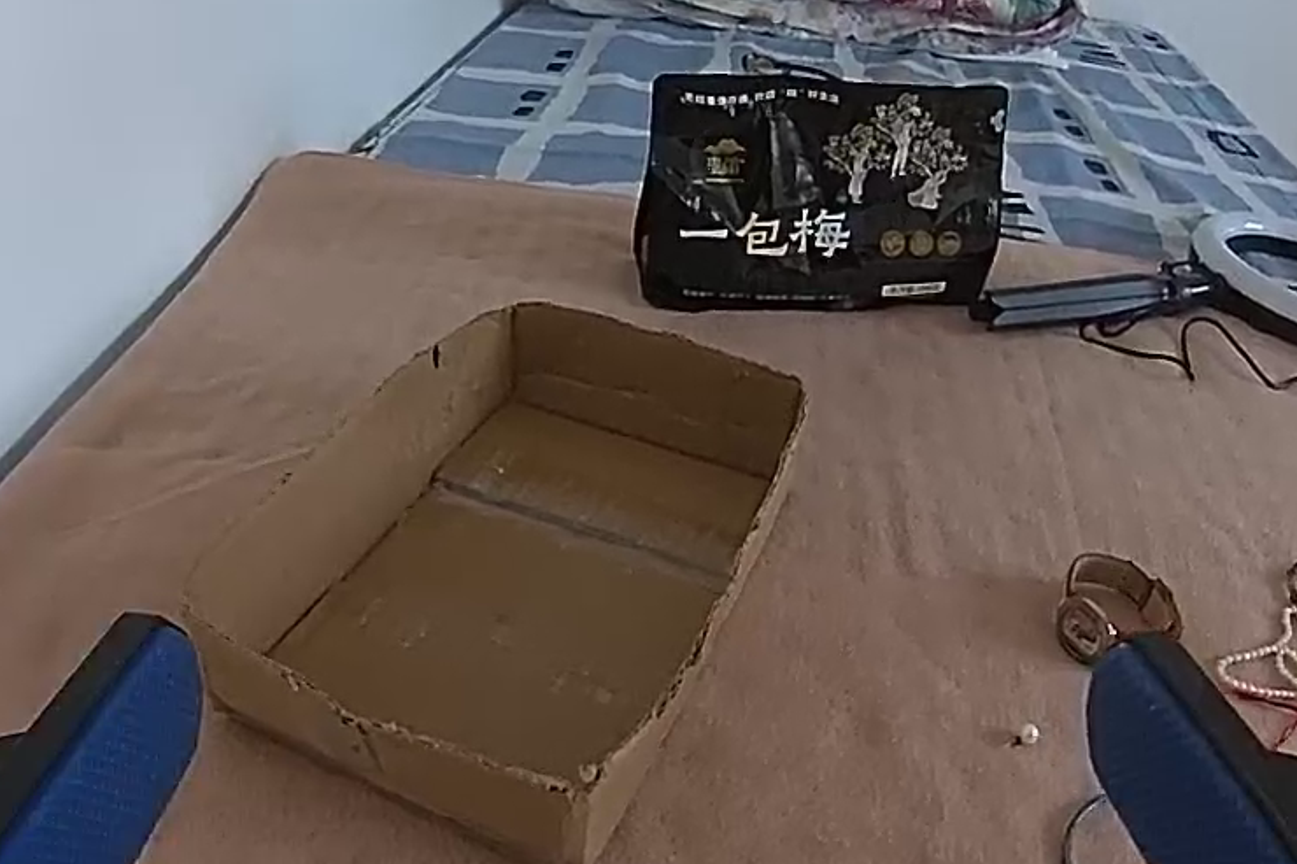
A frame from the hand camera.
Input: I need the black snack bag located at (x=789, y=186) at the cardboard box located at (x=477, y=598). Do I move it left or right in the picture?
Output: left
Input: Seen from the camera, does the cardboard box located at (x=477, y=598) have to move closer or farther to get over to the black snack bag located at (x=789, y=186)?
Output: farther
Input: Is the width of the cardboard box located at (x=477, y=598) small enough for fingers that open to 8cm?
Output: no
Input: To put the cardboard box located at (x=477, y=598) at the black snack bag located at (x=789, y=186), which way in the frame must it move? Answer with up or down.
Output: up
Input: Does the black snack bag located at (x=789, y=186) have a width smaller than 6.7cm?
Output: no
